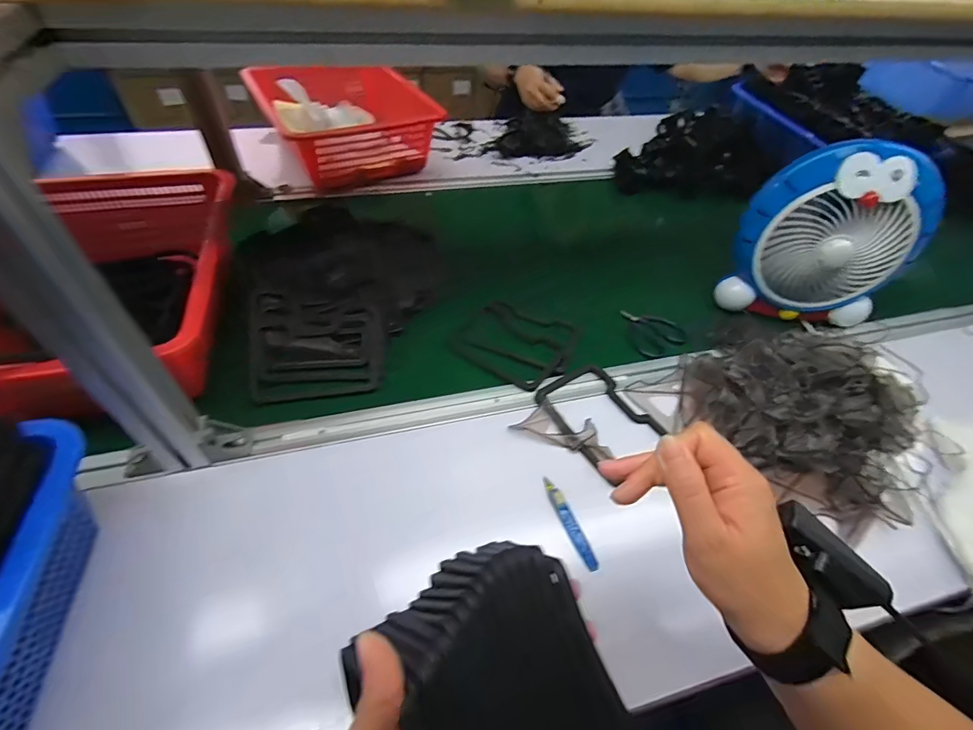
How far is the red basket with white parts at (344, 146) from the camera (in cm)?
91.0
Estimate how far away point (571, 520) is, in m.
0.45
